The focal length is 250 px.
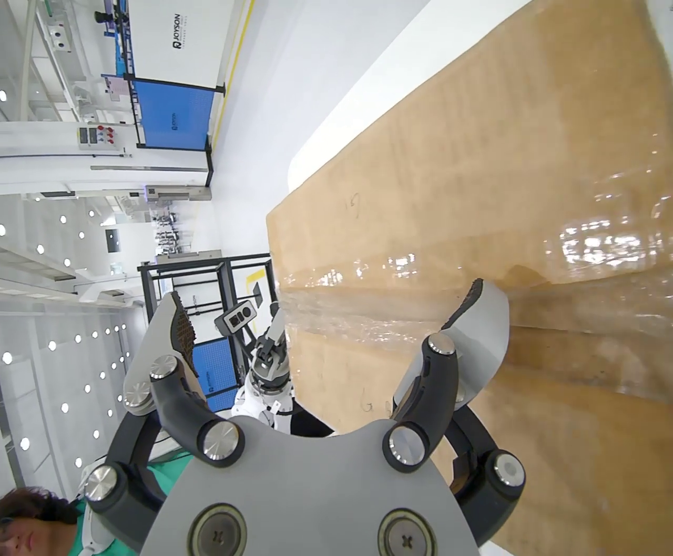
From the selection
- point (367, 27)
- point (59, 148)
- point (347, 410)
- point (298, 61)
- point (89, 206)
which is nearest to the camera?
point (347, 410)

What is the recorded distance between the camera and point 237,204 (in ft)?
11.320

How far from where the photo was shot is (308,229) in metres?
0.240

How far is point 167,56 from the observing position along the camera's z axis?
2.610 m

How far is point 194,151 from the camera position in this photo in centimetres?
436.0

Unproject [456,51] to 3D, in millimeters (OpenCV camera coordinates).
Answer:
(138, -221, 235)

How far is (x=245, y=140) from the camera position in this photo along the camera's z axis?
2.818m

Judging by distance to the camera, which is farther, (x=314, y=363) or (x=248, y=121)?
(x=248, y=121)

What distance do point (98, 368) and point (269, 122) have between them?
232.24 inches

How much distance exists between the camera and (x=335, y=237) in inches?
8.25

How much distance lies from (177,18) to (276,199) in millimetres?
2031

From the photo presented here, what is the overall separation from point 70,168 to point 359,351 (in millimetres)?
5199

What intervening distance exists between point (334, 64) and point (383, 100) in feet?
4.571

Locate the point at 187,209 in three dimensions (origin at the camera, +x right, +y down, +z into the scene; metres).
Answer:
(-2.740, -1.214, 5.178)

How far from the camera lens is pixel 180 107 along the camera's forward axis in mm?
3374

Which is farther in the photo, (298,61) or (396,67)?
(298,61)

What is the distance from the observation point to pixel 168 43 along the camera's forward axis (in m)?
2.477

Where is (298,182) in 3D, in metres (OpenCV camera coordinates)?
(-0.053, -0.193, 0.563)

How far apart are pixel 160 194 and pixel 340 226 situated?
5.336 metres

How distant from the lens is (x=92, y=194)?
4.135m

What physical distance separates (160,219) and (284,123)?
13.797 ft

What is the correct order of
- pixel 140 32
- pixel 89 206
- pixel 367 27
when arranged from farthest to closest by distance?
1. pixel 89 206
2. pixel 140 32
3. pixel 367 27

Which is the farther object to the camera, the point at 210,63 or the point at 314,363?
the point at 210,63
